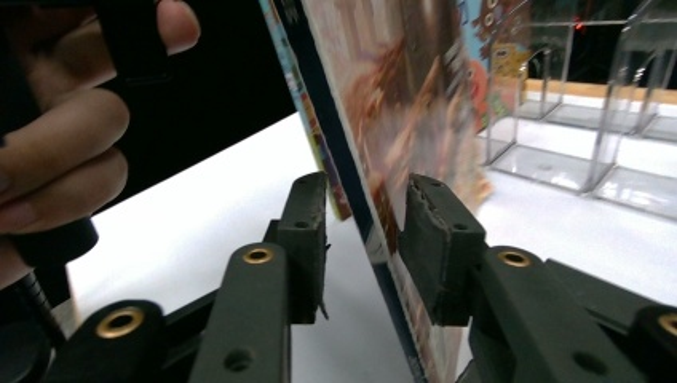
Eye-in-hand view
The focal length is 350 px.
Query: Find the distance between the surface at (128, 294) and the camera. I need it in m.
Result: I'd estimate 0.285 m.
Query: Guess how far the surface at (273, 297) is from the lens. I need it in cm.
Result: Approximately 5.9 cm.
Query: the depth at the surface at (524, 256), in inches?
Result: It's roughly 2.7 in from the lens.
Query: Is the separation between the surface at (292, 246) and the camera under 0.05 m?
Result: no
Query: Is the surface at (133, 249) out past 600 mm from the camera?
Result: no
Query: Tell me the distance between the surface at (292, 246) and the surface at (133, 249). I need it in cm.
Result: approx 32.5 cm
